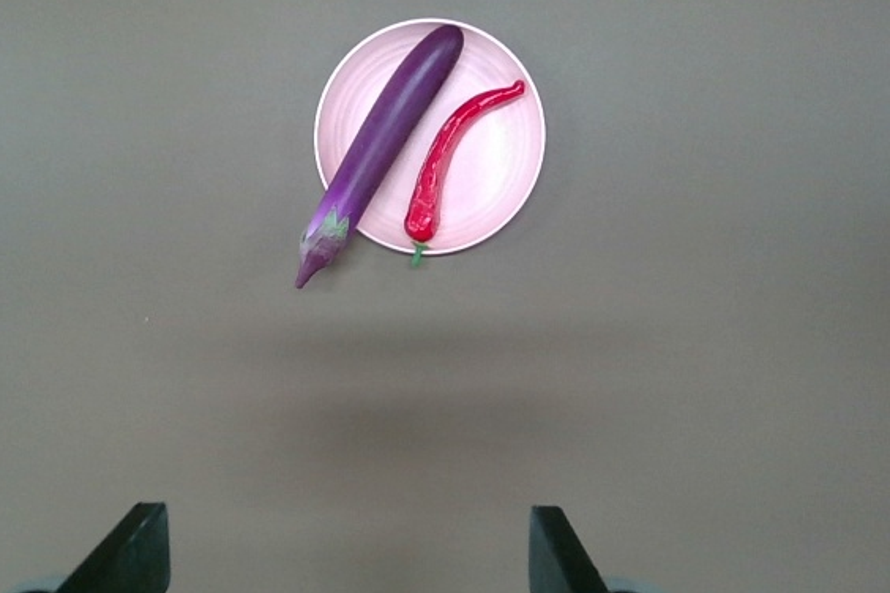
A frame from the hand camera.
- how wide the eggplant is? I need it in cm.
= 3.6
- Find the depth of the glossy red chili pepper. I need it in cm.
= 51.8
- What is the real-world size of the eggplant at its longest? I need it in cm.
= 24.9
